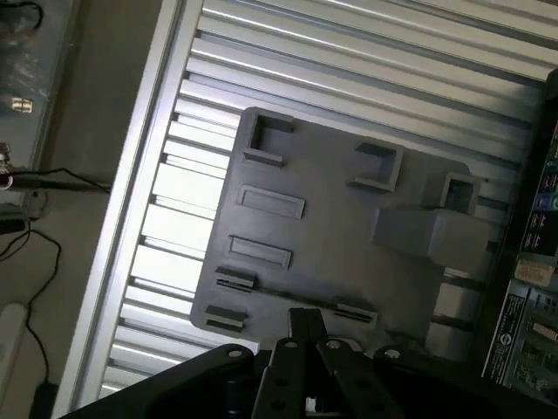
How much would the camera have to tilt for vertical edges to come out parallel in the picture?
about 90 deg
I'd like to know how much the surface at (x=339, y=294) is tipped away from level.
about 2 deg
